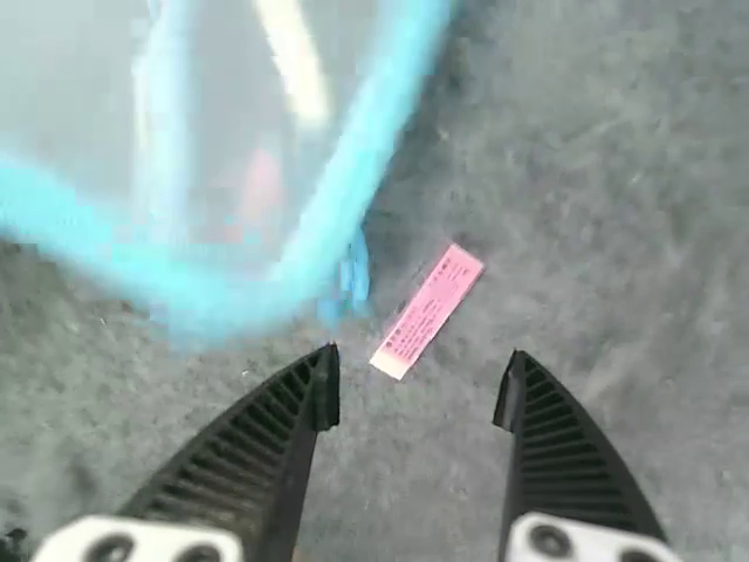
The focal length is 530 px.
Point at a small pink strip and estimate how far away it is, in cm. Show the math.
Position in the image: (426, 312)
Endpoints: (385, 372), (469, 253)
Size in the image = sqrt((469 - 385)^2 + (372 - 253)^2) = 146 px
Real size: about 6.0 cm
Depth = focal length * real size / size in the image = 530 * 6.0 / 146 = 21.8 cm
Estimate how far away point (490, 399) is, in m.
0.235
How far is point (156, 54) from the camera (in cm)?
19.4
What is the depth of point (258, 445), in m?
0.096
